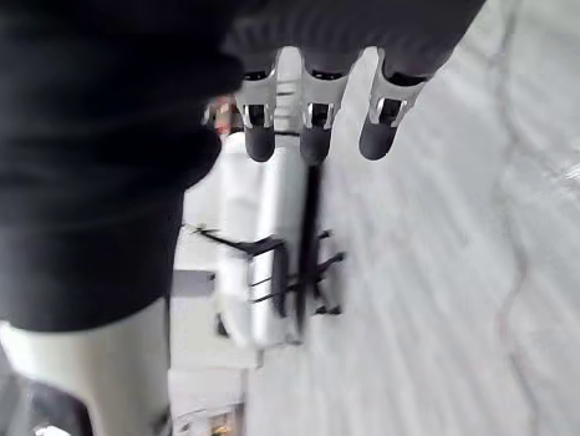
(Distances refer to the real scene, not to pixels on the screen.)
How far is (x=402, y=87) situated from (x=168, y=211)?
95 mm

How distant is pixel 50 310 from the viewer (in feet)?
0.21

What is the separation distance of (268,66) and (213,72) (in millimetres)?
72

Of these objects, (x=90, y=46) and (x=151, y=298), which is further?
(x=151, y=298)

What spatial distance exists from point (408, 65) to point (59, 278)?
97mm

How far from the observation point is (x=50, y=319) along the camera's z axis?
0.217 feet

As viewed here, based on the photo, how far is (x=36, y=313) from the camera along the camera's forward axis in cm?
6.5

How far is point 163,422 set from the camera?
0.318ft

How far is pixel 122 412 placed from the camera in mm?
80

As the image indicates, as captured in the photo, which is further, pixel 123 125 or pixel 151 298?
pixel 151 298

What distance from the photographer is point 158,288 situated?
76 millimetres

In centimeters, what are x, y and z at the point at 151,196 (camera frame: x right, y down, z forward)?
(-2.3, -0.4, 6.2)

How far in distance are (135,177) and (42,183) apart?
0.01m

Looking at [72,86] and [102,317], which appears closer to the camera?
[72,86]

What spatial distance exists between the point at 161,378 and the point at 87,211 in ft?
0.16

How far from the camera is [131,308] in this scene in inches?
2.86

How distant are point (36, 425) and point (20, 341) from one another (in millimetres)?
28

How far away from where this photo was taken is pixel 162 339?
0.08 metres

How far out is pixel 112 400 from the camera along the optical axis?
7.8 centimetres

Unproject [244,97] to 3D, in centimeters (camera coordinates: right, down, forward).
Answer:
(-1.8, -4.6, 14.7)

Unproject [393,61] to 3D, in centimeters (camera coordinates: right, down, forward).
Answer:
(2.7, -4.0, 10.3)
